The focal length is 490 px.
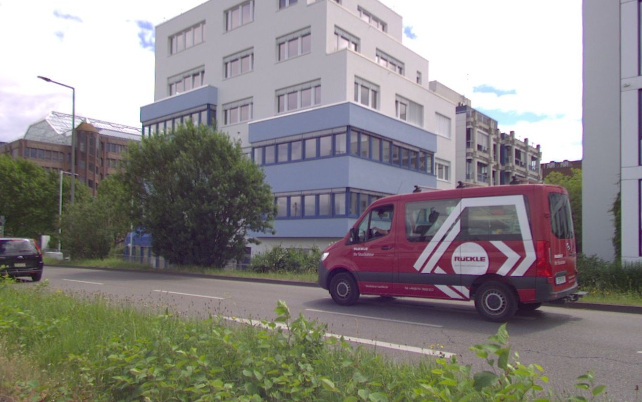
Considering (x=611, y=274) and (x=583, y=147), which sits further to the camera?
(x=583, y=147)

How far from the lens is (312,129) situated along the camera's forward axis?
3129 centimetres

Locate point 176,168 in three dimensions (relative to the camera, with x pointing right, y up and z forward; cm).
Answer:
(-557, 119, 1874)

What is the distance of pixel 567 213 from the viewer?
786 cm

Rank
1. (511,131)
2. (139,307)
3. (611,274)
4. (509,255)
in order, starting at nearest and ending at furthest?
(611,274) → (509,255) → (139,307) → (511,131)

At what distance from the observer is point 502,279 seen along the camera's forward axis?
8.17 meters

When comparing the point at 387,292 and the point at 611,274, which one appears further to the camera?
the point at 387,292

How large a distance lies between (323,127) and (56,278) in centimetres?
1774

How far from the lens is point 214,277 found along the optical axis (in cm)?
1723

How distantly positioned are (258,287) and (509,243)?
27.3ft

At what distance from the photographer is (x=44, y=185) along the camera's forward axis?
64863mm

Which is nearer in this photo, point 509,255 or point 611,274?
point 611,274

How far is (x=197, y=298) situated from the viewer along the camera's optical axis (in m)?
11.6

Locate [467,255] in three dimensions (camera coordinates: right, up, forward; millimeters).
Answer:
(2572, -942, 8598)

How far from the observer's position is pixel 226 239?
19.4m

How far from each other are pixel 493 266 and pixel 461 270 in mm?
568

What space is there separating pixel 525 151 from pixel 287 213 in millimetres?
51850

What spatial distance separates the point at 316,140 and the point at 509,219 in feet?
78.3

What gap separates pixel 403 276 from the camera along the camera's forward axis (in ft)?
30.7

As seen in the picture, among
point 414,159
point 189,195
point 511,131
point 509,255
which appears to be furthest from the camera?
point 511,131

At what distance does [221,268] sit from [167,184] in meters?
4.00

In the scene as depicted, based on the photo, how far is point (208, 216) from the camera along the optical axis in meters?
18.9

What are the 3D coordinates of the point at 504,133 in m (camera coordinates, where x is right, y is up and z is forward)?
(25.07, 8.85, 67.64)
